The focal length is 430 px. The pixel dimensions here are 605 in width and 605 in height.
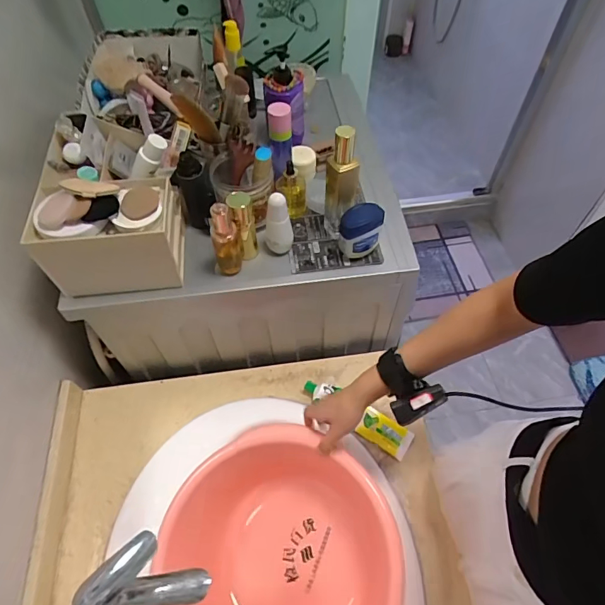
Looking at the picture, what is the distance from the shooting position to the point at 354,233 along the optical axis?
2.107ft

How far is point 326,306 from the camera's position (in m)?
0.749

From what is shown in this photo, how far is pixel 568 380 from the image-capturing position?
160.4cm

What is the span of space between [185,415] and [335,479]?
0.292 metres

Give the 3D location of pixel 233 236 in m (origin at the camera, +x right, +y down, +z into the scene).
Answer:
(-0.099, -0.094, 0.625)

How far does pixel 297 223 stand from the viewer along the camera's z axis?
740 mm

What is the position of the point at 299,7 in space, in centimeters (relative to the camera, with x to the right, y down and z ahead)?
(-1.0, -97.1, 143.3)

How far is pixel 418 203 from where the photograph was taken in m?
1.947

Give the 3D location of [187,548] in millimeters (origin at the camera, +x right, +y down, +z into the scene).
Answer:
(-180, 386, 683)

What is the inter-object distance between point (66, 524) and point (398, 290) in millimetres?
647

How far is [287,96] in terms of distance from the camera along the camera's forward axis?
776mm

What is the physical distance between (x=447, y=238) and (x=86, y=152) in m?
1.642

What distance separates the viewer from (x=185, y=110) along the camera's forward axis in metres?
0.667

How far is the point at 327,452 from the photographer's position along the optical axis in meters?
0.635

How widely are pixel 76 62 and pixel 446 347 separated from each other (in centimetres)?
117.9

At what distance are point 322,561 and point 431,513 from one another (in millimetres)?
199

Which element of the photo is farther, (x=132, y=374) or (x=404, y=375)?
(x=132, y=374)

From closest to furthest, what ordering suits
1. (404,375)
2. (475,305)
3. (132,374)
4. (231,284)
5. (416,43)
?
1. (475,305)
2. (404,375)
3. (231,284)
4. (132,374)
5. (416,43)

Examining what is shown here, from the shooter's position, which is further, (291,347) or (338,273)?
(291,347)

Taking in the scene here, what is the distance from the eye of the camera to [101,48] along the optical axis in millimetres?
947

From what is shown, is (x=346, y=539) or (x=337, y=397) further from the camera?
(x=346, y=539)

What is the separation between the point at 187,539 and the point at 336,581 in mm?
251

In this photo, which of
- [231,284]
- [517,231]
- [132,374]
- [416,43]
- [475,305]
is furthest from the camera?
[416,43]
